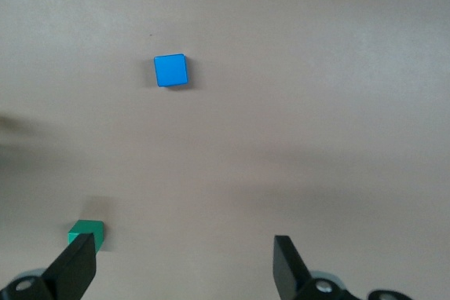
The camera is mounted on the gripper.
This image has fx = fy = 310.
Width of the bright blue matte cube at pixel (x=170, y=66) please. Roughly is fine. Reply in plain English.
About 0.05 metres, judging by the image.

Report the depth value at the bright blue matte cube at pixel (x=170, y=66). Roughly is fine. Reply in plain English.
The bright blue matte cube at pixel (x=170, y=66) sits about 0.50 metres away.

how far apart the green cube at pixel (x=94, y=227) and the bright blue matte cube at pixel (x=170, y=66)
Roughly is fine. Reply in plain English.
~0.34 metres

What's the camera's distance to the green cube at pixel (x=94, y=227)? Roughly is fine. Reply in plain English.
I'd say 0.58 metres.

